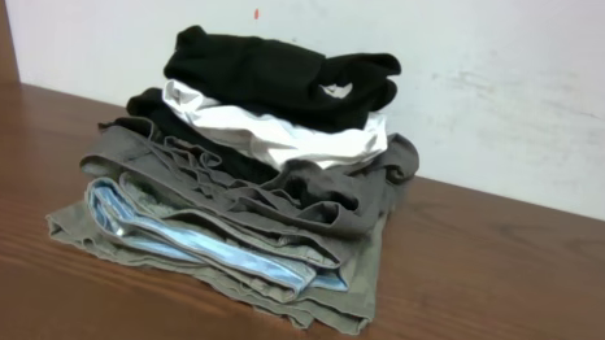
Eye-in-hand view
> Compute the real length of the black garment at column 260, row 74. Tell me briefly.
I'd put the black garment at column 260, row 74 at 23 centimeters.
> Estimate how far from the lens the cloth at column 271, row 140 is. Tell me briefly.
Roughly 36 centimeters.
